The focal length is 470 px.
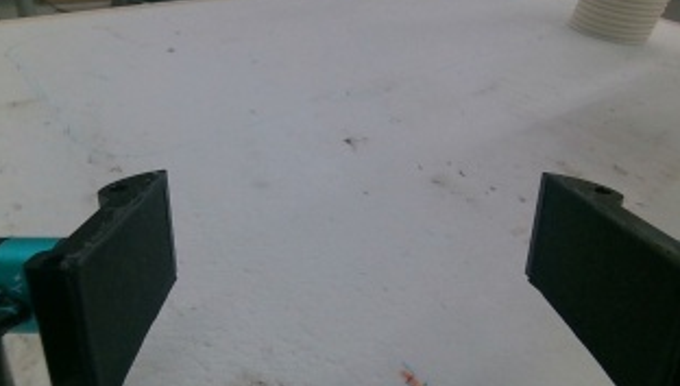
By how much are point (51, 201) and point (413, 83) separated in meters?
0.229

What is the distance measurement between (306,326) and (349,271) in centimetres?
3.0

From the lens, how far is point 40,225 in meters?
0.172

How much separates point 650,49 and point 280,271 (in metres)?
0.453

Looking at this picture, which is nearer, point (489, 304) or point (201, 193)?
point (489, 304)

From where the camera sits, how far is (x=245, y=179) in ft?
0.696

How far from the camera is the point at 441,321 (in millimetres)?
164

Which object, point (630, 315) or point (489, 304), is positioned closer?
point (630, 315)

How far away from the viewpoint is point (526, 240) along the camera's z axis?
20.3cm

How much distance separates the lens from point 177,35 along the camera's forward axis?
341 mm

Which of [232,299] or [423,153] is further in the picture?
[423,153]

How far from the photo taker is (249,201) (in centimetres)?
20.0

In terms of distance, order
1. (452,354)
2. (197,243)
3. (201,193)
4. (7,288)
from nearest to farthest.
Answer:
1. (7,288)
2. (452,354)
3. (197,243)
4. (201,193)

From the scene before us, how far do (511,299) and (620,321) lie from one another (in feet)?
0.327

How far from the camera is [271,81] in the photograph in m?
0.297

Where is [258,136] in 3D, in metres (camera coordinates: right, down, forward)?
(-0.043, -0.029, 0.243)

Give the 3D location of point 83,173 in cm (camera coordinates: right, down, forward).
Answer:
(-11.3, -0.9, 20.0)

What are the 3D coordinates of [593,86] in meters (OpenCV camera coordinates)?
(0.187, -0.079, 0.360)

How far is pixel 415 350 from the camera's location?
0.152 m

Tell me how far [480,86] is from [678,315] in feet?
0.939

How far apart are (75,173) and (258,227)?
0.087m

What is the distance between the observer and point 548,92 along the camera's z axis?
33.9 cm

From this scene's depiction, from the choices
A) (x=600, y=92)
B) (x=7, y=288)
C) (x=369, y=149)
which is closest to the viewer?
(x=7, y=288)
